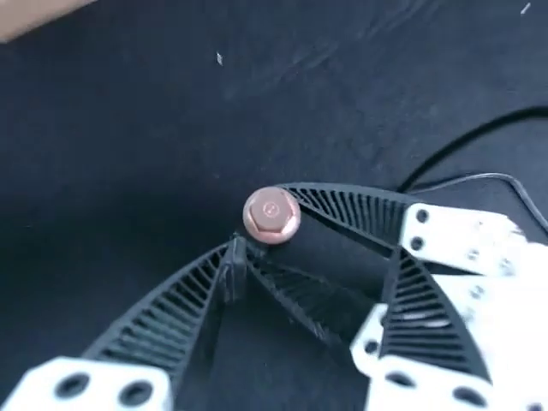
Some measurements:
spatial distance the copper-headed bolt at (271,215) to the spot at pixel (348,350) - 5.7 cm.
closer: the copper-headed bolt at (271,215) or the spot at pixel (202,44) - The copper-headed bolt at (271,215).
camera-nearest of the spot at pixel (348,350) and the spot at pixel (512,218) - The spot at pixel (348,350).
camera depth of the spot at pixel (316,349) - 27.8 cm.
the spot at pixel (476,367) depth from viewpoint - 7.9 cm.
